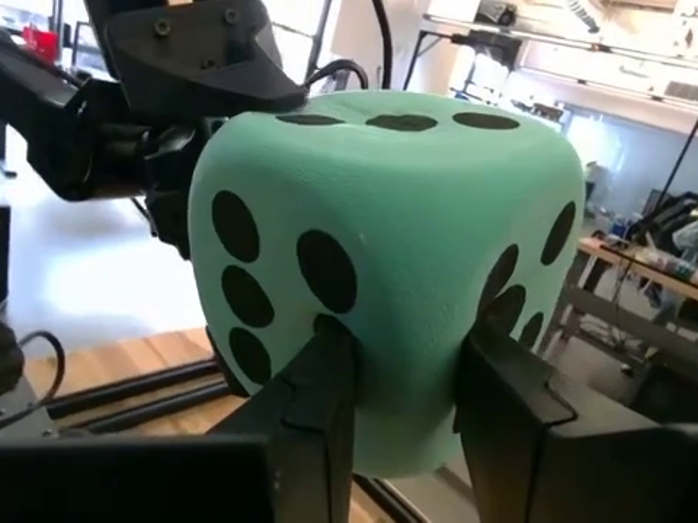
Q: Quick sanity check: pixel (573,413) more than 3.6 cm out from the camera? True or false?
A: true
Q: Looking at this photo, what's the depth of pixel (482,392)? No need to be exact.
A: 8 cm
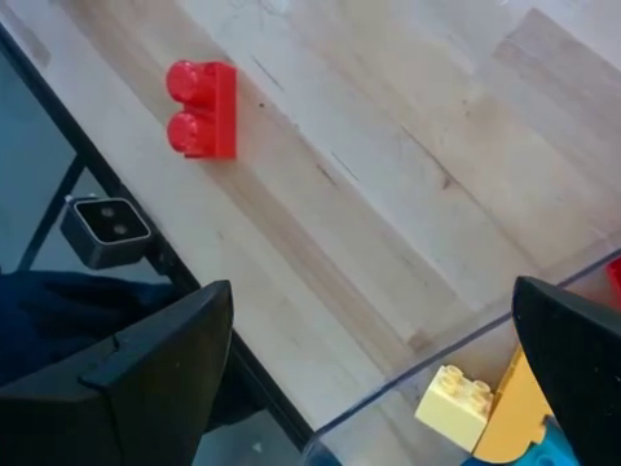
Q: Quick sanity check: pixel (102,77) more than 22 cm out from the camera? True or false?
A: true
Q: Looking at this photo, what's the depth of pixel (490,86)? No need to be exact.
A: 22 cm
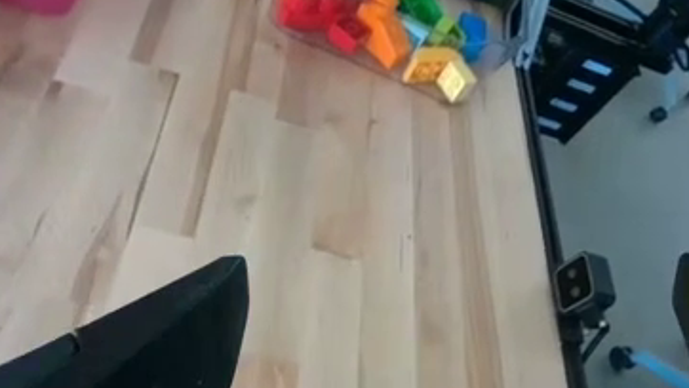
Q: Quick sanity check: pixel (638,183) more than 400 cm out from the camera? True or false?
A: false
Q: Looking at this photo, what's the depth of pixel (21,67)? No need to be exact.
A: 50 cm
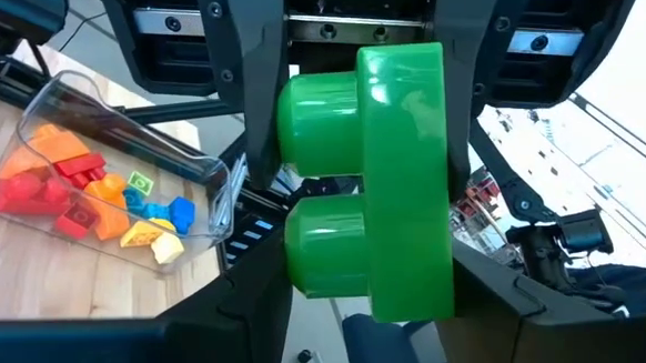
Q: Quick sanity check: pixel (289,22) more than 6 cm out from the camera? True or false?
A: true
Q: Looking at this photo, what's the depth of pixel (419,153)? No need to be exact.
A: 8 cm
